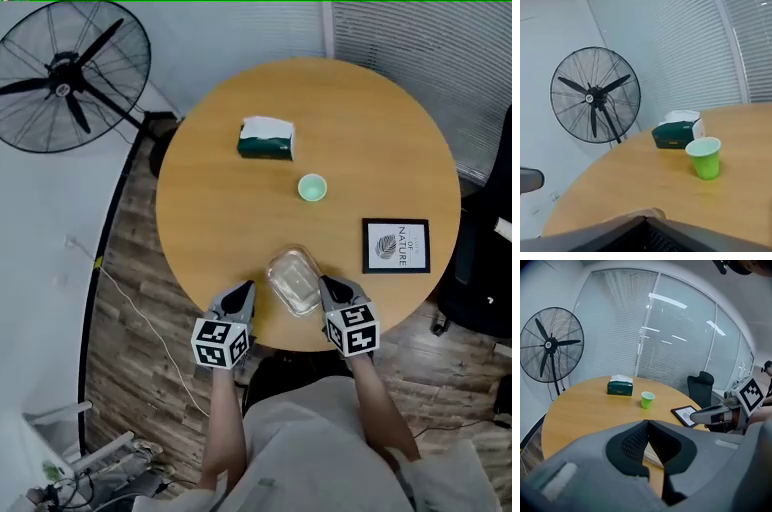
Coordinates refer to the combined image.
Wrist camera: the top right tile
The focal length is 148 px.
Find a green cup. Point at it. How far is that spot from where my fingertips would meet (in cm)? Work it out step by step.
Where the fingertips would meet: at (636, 215), depth: about 10.7 cm
Green cup: at (703, 158), depth: about 28.1 cm
Ahead = object depth - fingertip depth = 28.1 - 10.7 = 17.4 cm
Right of the fingertips: about 12.0 cm
Down from the fingertips: about -2.7 cm
Total distance = sqrt(ahead^2 + right^2 + down^2) = sqrt(17.4^2 + 12.0^2 + (-2.7)^2) = 21.3 cm
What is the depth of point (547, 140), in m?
1.25
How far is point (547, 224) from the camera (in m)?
0.35
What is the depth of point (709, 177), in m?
0.31
